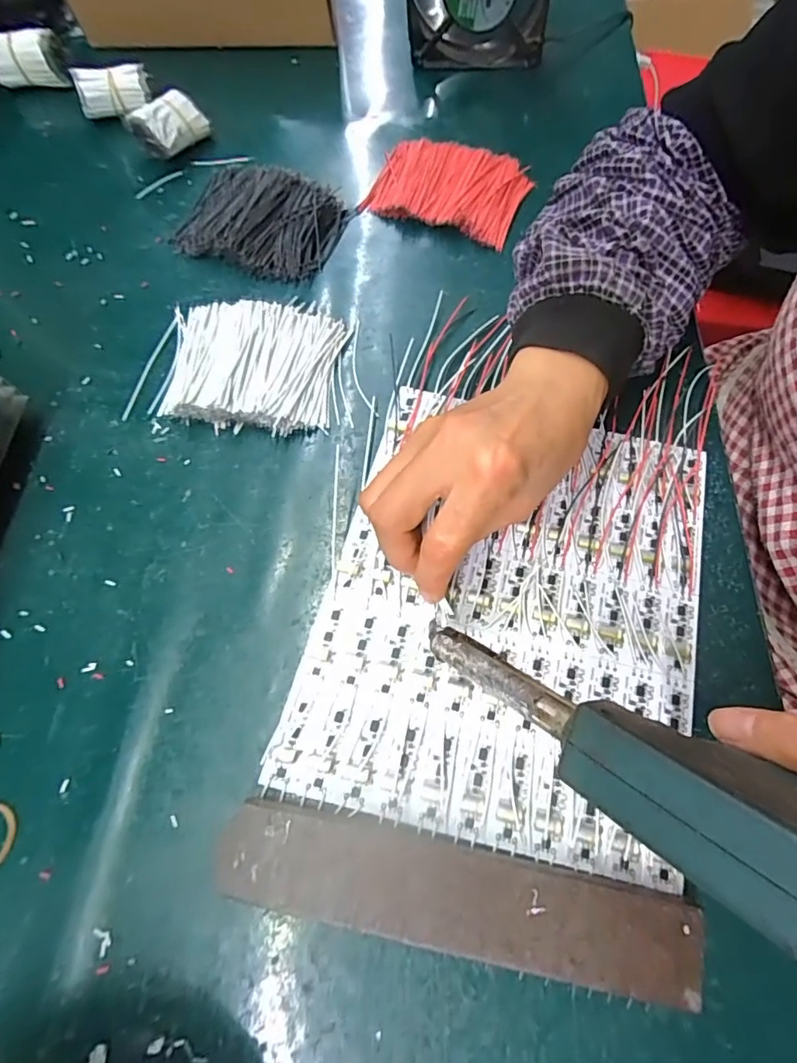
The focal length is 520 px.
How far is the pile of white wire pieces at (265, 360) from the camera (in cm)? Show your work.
Edge pixels: (175, 352), (333, 379)
Actual size ≈ 10.1 cm
Apparent size = √((333 - 175)² + (379 - 352)²) = 160 px
Depth = focal length · actual size / apparent size = 520 · 10.1 / 160 = 32.8 cm
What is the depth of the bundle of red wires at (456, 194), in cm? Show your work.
Edge pixels: (382, 167), (519, 208)
Actual size ≈ 11.3 cm
Apparent size = √((519 - 382)² + (208 - 167)²) = 143 px
Depth = focal length · actual size / apparent size = 520 · 11.3 / 143 = 41.1 cm
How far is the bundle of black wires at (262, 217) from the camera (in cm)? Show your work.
Edge pixels: (197, 200), (336, 243)
Actual size ≈ 10.7 cm
Apparent size = √((336 - 197)² + (243 - 200)²) = 145 px
Depth = focal length · actual size / apparent size = 520 · 10.7 / 145 = 38.4 cm
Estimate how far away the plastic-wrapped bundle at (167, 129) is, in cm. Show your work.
Edge pixels: (140, 142), (198, 108)
Actual size ≈ 5.2 cm
Apparent size = √((198 - 140)² + (142 - 108)²) = 67 px
Depth = focal length · actual size / apparent size = 520 · 5.2 / 67 = 40.4 cm
